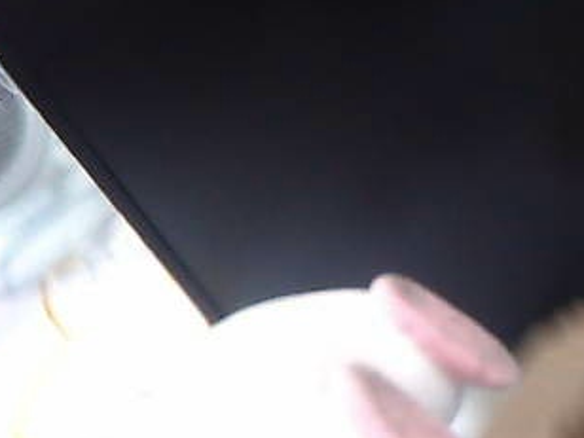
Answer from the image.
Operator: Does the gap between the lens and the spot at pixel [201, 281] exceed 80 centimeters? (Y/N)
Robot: N
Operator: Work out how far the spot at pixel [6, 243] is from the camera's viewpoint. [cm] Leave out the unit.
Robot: 118.0
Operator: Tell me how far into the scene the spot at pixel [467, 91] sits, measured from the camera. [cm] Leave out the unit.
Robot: 36.0
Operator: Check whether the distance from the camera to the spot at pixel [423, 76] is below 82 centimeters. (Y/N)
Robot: Y
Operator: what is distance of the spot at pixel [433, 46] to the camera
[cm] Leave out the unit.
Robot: 35.0
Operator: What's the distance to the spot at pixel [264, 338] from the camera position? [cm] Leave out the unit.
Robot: 8.9
